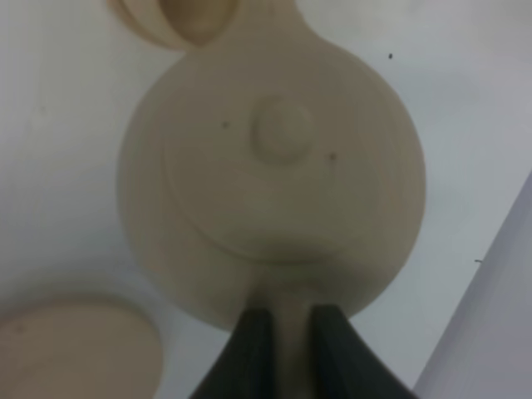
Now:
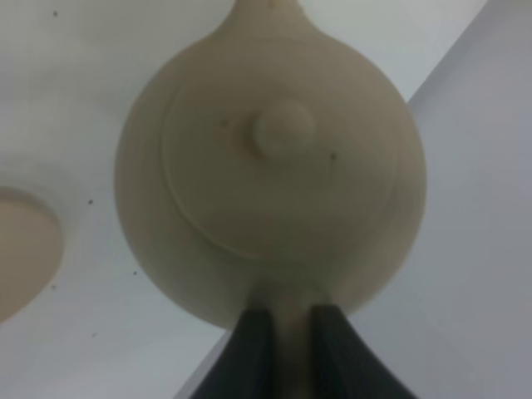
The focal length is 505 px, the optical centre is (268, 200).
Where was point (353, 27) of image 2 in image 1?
[428, 108]
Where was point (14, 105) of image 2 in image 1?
[102, 212]
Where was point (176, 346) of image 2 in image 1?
out of view
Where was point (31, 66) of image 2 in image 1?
[114, 173]
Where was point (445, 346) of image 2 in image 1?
out of view
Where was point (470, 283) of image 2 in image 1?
out of view
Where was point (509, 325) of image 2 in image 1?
out of view
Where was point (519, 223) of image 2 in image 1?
out of view
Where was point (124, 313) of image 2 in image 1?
out of view
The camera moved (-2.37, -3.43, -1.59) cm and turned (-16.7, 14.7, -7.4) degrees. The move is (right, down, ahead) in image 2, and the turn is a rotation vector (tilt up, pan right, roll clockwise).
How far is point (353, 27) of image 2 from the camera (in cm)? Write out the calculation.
In image 1: (428, 108)
Lens distortion: small
With the camera's turn undone = (428, 108) rotated by (16.7, -14.7, 7.4) degrees = (322, -33)
Parallax in y = -33 − 27 = -60 px
Pixels from centre = -33 − 200 = -233 px
Depth = (focal length × move down − pixels from centre × move ahead) ÷ parallax = (505 × (-3.43) − (-233) × (-1.59)) ÷ (-60) = (-1732.15 − 370.47) ÷ (-60) = -2102.62 ÷ (-60) = 35.0 cm
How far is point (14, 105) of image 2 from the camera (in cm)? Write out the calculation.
In image 1: (102, 212)
Lens distortion: small
With the camera's turn undone = (102, 212) rotated by (16.7, -14.7, 7.4) degrees = (-61, 17)
Parallax in y = 17 − 105 = -88 px
Pixels from centre = 17 − 200 = -183 px
Depth = (focal length × move down − pixels from centre × move ahead) ÷ parallax = (505 × (-3.43) − (-183) × (-1.59)) ÷ (-88) = (-1732.15 − 290.97) ÷ (-88) = -2023.12 ÷ (-88) = 23.0 cm
